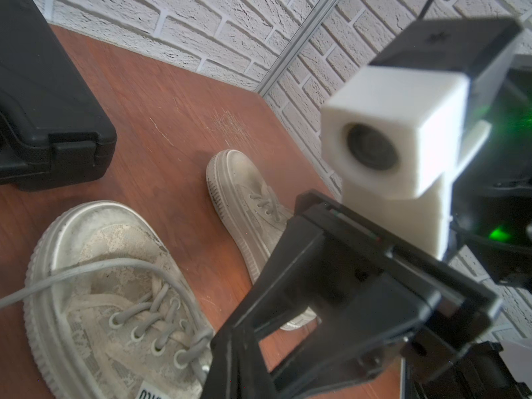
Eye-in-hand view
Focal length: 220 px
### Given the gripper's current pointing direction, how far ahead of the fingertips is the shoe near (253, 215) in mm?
186

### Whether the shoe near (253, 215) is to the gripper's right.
Yes

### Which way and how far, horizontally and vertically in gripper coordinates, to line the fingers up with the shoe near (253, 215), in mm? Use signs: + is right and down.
(19, 50)

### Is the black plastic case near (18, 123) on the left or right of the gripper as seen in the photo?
left

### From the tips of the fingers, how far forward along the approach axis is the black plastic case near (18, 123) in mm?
95

